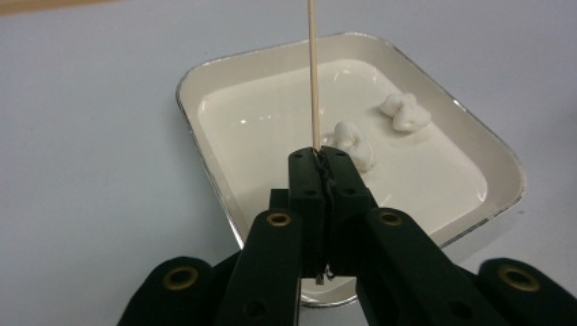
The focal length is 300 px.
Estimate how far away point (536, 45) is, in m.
0.265
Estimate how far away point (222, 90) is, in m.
0.187
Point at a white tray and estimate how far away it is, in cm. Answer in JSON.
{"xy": [445, 175], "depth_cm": 16.5}
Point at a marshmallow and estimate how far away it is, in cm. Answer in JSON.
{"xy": [351, 141], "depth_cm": 16.1}
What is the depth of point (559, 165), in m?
0.182
